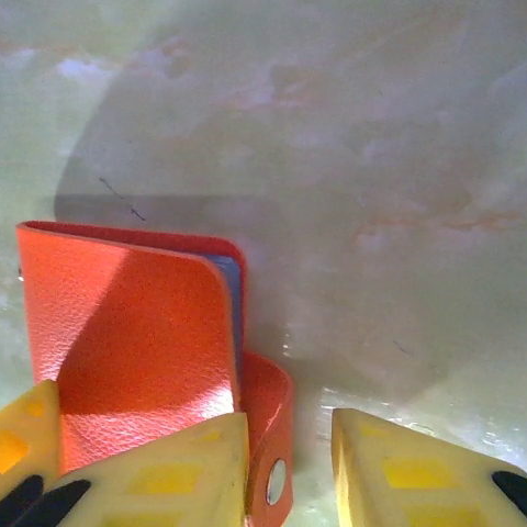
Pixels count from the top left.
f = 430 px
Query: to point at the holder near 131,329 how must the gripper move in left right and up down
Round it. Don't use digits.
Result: four centimetres left / one centimetre up
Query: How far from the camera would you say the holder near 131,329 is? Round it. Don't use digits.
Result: eleven centimetres
